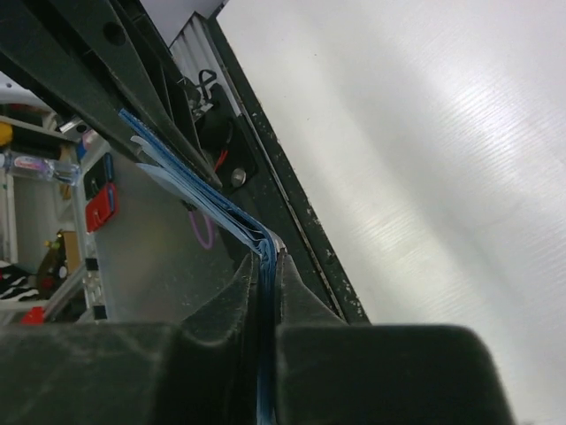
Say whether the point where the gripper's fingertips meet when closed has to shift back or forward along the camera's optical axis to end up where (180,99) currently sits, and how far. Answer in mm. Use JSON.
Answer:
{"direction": "forward", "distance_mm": 60}

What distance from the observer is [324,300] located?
0.424 meters

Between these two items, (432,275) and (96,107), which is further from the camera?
(432,275)

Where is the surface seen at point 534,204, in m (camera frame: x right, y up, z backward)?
(0.221, 0.009, -0.304)

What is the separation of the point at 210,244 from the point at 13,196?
215.7 cm

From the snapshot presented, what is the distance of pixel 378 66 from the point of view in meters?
0.416

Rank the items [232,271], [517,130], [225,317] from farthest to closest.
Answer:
[232,271] → [517,130] → [225,317]

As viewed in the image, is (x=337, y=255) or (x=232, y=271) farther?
(x=232, y=271)

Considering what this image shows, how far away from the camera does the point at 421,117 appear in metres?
0.376

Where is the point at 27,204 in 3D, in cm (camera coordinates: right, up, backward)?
(-166.2, 6.7, -221.4)

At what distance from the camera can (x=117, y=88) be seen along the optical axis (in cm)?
15.8

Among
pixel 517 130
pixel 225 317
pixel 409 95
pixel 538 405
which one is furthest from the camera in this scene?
pixel 409 95

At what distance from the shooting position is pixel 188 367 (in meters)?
0.041

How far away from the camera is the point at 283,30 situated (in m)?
0.522

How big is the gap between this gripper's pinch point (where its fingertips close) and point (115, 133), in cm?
9.2

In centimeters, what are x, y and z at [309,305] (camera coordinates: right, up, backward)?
(0.6, -2.3, -9.0)

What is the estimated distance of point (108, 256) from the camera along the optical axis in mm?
766

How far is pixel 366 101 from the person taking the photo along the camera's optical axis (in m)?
0.420

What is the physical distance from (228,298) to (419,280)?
1.006ft

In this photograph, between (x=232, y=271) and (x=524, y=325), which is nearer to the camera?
(x=524, y=325)

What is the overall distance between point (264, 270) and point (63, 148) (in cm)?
289.4

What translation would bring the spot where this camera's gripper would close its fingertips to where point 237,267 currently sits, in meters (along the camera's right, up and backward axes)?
(-0.065, -0.059, -0.367)

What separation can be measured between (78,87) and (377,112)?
33.3cm

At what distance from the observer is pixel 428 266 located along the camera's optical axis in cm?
35.2

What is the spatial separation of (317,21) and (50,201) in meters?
2.535

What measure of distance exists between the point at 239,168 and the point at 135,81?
0.377 meters

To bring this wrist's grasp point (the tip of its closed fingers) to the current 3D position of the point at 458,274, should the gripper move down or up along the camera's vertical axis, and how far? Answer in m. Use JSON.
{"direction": "down", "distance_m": 0.039}
